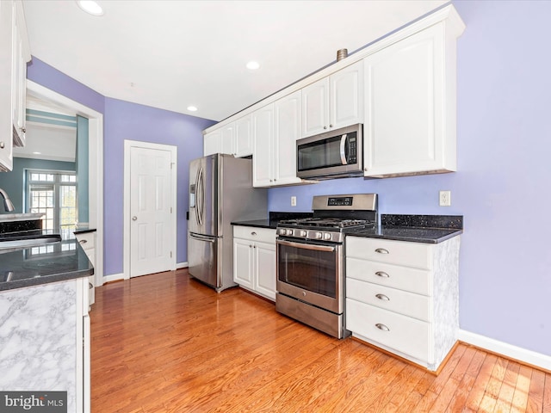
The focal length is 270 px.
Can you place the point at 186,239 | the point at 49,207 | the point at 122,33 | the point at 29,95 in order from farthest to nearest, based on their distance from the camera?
the point at 49,207 > the point at 186,239 > the point at 29,95 > the point at 122,33

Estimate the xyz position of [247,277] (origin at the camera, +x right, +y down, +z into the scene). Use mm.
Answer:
(-342, 869, 3309)

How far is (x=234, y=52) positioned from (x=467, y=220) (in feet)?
8.64

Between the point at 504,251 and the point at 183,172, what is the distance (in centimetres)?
426

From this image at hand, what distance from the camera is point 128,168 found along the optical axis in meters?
4.07

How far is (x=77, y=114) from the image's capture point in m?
3.62

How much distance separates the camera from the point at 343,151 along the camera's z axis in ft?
7.95

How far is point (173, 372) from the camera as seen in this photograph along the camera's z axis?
1826 mm

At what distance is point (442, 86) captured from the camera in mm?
1940

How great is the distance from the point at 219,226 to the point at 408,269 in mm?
2291

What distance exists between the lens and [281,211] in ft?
12.2

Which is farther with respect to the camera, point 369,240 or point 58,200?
point 58,200

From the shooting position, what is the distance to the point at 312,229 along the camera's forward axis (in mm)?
2383

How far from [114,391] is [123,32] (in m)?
2.84

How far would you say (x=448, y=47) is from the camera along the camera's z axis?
1.97 metres

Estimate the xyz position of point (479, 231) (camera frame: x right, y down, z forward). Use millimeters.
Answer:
(1545, 193, 2053)

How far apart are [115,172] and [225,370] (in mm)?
3336

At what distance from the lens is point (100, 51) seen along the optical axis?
2744mm

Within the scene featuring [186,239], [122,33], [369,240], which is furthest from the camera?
[186,239]

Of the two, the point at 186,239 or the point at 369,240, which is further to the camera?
the point at 186,239

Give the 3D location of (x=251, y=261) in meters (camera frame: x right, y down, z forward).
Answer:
(-0.28, 0.67, 3.24)

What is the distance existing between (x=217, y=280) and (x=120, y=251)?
1.67 m

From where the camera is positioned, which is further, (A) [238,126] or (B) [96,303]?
(A) [238,126]
